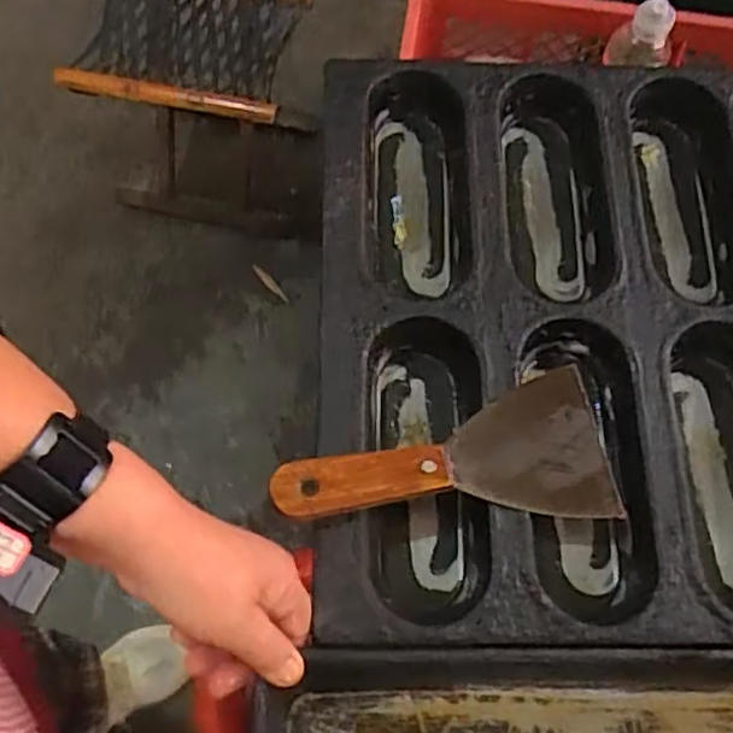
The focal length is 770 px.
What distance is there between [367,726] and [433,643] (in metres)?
0.068

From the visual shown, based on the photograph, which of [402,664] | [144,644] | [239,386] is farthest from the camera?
[239,386]

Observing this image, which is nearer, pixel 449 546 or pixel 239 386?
pixel 449 546

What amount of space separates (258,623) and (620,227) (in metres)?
0.345

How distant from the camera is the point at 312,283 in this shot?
55.90 inches

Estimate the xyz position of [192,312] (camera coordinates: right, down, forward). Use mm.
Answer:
(-298, -92, 1321)

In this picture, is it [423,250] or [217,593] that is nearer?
[217,593]

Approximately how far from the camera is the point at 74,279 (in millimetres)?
1415

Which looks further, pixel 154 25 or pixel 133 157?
pixel 133 157

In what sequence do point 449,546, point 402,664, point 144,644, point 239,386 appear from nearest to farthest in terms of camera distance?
point 402,664 < point 449,546 < point 144,644 < point 239,386

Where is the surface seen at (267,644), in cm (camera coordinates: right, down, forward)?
(-4.9, 13.8, 38.3)

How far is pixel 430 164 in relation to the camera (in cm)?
58.0

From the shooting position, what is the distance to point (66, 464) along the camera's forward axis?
35.1cm

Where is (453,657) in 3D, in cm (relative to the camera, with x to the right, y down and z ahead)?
(4.7, 15.7, 41.6)

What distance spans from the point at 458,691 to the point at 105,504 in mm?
231

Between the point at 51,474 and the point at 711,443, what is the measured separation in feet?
1.333

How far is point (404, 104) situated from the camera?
0.580 metres

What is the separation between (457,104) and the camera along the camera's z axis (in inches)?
22.32

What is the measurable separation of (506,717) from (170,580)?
0.698 feet

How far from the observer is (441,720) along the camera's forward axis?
0.439 m

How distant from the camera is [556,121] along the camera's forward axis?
1.910 feet

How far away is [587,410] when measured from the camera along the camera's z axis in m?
0.475

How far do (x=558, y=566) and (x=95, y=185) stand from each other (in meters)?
1.221
